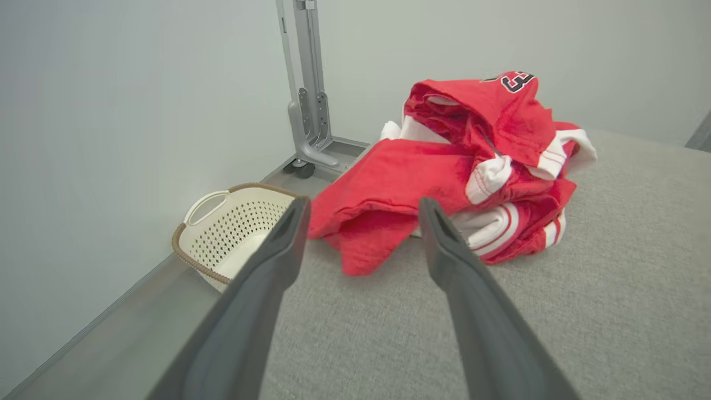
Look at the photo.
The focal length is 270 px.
How far from the camera would you say the garment at column 455, row 166 is (metres)?
Approximately 0.210 m.
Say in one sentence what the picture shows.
A gripper's two dark fingers point toward a heap of red and white clothes on a grey surface, with a cream basket off to the left.
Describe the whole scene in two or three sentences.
A pile of red and white clothing, with part of a number visible on one piece, lies on a grey surface between the two dark fingers of a gripper. To the left, lower down, is a cream perforated basket with a brown rim and a light handle. Behind them are pale walls or panels and a metal frame with a caster wheel.
Give me the difference in range between the basket at column 223, row 223 and the spot at column 586, row 226, the first being farther. (Unit: metres)
by 0.422 m
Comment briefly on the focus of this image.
The clothes and basket are fairly clear, while the gripper fingers in the foreground are blurry.
Which of the two, the spot at column 319, row 320 or the spot at column 85, row 289, is further from the camera?
My answer is the spot at column 85, row 289.
